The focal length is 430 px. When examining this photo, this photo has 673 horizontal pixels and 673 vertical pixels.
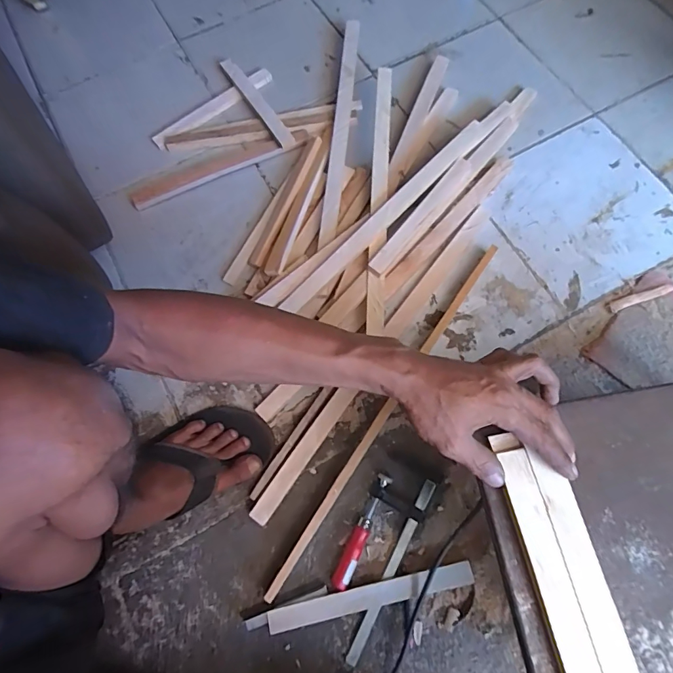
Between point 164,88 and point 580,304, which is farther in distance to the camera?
point 164,88

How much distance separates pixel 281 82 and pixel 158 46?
251mm

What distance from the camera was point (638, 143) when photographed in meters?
0.76

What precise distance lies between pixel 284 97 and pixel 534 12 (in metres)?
0.55

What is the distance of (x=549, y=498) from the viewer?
356 millimetres

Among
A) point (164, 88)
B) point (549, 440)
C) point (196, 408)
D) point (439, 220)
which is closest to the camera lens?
point (549, 440)

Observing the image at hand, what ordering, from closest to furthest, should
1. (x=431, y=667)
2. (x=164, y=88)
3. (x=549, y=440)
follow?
(x=549, y=440), (x=431, y=667), (x=164, y=88)

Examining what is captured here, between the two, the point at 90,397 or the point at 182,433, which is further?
the point at 182,433

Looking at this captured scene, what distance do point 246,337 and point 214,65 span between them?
30.34 inches

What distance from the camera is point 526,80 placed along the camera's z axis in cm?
81.8

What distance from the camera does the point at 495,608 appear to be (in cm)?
54.3

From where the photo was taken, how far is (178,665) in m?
0.54

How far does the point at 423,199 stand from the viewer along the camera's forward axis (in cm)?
68.6

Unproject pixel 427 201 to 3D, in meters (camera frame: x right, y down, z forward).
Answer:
(0.146, -0.216, 0.688)

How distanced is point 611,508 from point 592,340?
0.37 meters

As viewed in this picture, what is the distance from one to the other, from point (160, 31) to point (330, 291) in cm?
66.5

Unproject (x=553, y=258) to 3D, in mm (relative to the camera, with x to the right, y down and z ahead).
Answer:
(353, -126, 697)

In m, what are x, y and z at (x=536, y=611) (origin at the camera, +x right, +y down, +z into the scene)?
(0.157, 0.217, 0.338)

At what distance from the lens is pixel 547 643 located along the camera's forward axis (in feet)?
1.08

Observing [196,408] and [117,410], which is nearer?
[117,410]

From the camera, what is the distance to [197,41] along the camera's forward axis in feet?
2.87

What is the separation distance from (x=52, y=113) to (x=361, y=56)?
0.60m

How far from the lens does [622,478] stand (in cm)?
37.0
